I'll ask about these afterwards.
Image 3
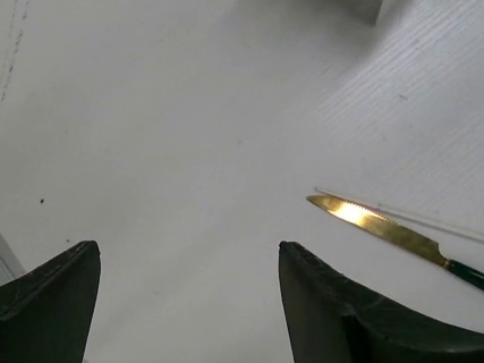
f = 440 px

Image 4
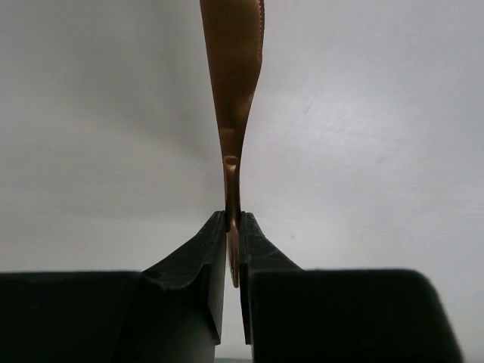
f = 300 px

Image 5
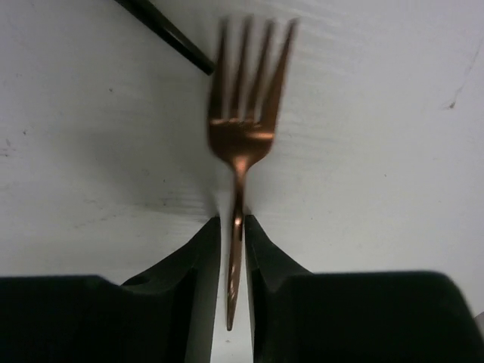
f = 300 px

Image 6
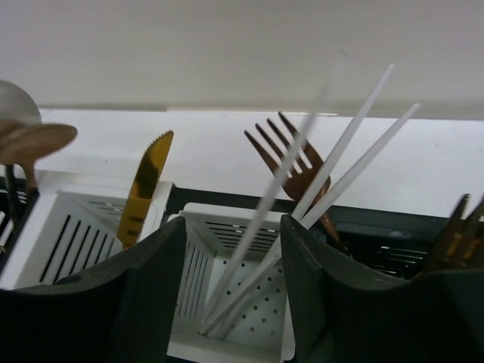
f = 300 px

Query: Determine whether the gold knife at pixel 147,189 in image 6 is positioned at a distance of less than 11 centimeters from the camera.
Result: nope
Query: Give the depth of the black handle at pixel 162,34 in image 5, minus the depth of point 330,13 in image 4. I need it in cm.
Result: -3.3 centimeters
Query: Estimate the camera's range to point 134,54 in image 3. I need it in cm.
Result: 40.7 centimeters
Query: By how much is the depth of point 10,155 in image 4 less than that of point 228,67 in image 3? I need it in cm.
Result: 22.3 centimeters
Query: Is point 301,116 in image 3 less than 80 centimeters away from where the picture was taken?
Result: yep
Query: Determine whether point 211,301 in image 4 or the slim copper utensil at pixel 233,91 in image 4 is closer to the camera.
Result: point 211,301 in image 4
